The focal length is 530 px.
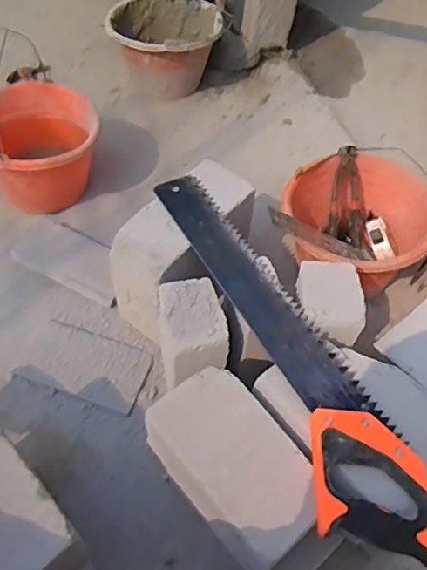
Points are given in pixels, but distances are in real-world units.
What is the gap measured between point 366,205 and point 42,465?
67.1 centimetres

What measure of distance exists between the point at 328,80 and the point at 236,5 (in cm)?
33.8

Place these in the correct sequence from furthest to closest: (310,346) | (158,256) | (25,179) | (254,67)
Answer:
1. (254,67)
2. (25,179)
3. (158,256)
4. (310,346)

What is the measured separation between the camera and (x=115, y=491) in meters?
0.72

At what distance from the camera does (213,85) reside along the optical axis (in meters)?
1.29

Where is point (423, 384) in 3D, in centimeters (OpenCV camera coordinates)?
(24.4, 11.6, 62.7)

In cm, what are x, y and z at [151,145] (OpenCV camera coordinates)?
(-13.2, -29.6, 111.4)

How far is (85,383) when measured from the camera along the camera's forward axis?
80.0 centimetres

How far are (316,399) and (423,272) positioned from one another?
43.7cm

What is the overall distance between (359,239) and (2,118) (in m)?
0.68

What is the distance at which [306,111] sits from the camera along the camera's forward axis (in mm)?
1222

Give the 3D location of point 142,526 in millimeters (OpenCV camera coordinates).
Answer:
(-93, 315, 696)

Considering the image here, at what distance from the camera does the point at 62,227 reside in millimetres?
946

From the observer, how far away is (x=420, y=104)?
4.166ft

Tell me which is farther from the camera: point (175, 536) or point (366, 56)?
point (366, 56)

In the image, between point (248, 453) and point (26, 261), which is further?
point (26, 261)

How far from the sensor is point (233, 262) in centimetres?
69.4

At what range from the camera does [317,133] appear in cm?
118.4

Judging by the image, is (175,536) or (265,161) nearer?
(175,536)

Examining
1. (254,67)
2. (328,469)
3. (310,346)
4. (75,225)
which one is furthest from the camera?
(254,67)

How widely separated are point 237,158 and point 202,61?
0.25 m

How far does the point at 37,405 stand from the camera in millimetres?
788

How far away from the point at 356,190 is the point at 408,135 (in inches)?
15.70
